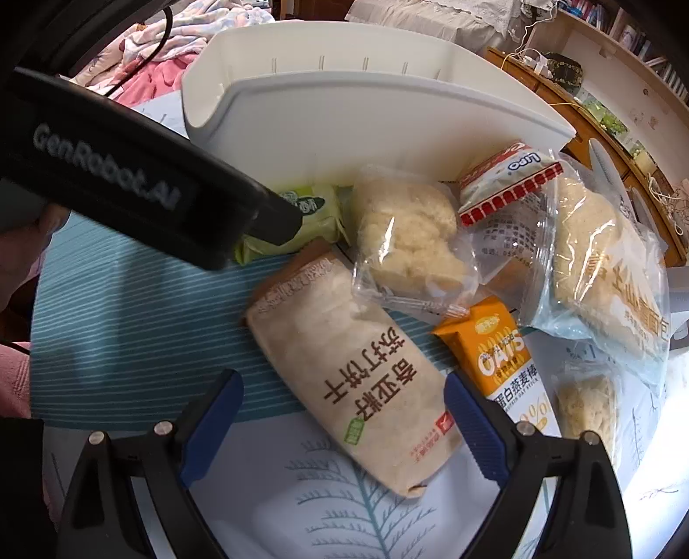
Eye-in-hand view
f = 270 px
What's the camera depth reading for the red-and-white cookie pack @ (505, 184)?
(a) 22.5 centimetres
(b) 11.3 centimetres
(b)
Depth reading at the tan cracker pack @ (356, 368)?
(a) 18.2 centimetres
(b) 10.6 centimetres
(b)
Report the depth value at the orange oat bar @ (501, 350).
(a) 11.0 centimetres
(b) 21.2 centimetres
(a)
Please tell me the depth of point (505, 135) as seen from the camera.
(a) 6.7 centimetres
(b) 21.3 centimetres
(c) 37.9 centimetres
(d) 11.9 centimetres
(d)
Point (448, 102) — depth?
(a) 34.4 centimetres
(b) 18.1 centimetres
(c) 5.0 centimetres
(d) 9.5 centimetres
(d)
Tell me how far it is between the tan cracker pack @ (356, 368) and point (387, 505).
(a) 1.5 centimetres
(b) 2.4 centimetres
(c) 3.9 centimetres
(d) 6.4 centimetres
(d)
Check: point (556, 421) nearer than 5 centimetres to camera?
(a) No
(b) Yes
(a)
